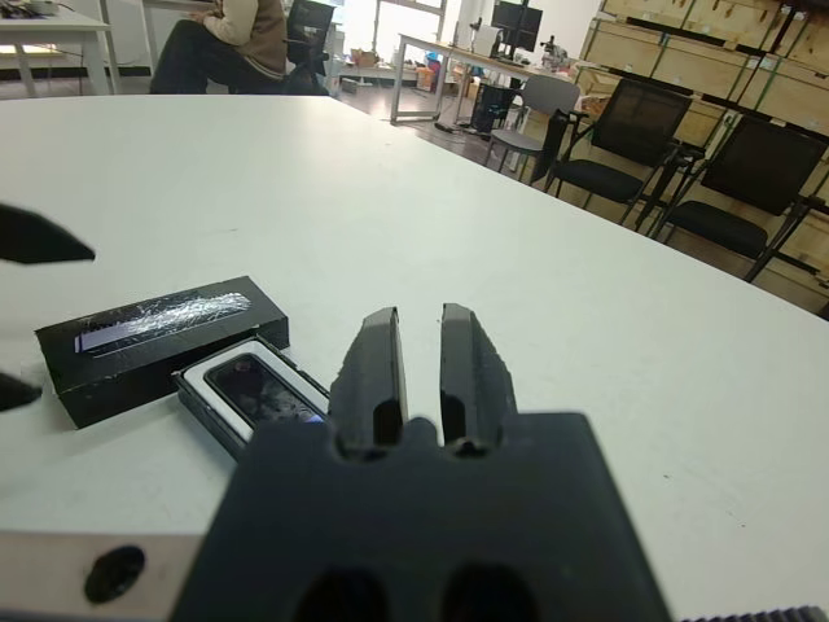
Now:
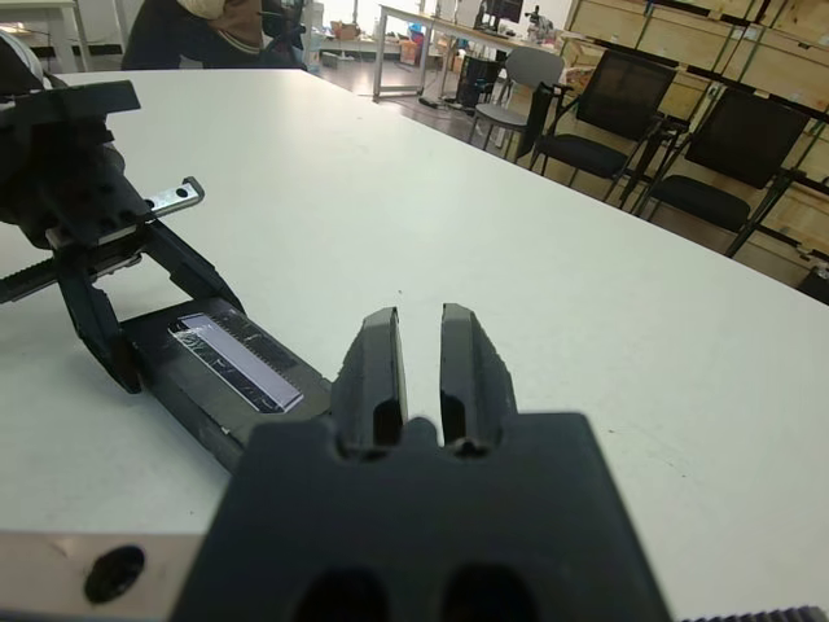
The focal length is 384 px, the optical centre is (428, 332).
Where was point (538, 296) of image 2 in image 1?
[582, 330]
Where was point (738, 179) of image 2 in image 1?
[756, 206]
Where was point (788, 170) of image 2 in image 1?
[806, 197]
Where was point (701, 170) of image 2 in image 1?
[717, 196]
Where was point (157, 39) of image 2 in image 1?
[185, 63]
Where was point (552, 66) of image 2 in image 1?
[567, 94]
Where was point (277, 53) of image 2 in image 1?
[300, 79]
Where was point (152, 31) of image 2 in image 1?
[181, 55]
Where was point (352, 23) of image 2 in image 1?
[372, 51]
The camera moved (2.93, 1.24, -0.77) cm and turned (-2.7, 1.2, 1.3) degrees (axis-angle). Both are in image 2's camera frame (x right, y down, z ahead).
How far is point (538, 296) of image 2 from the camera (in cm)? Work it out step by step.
In image 1: (582, 330)
Lens distortion: small
Corrected for the turn = (582, 330) rotated by (2.7, -1.2, -1.3) degrees = (573, 309)
Parallax in x = 573 - 538 = 35 px
Pixels from centre = 573 - 428 = 145 px
Depth = (focal length * move right - pixels from centre * move ahead) / parallax = (384 * 2.93 - 145 * (-0.77)) / 35 = (1125.12 - (-111.65)) / 35 = 1236.77 / 35 = 35.3 cm
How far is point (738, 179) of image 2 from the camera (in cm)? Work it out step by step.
In image 1: (756, 206)
Lens distortion: small
Corrected for the turn = (756, 206) rotated by (2.7, -1.2, -1.3) degrees = (745, 181)
Parallax in x = 745 - 738 = 7 px, too small to triangulate
Estimated depth: about 246.0 cm
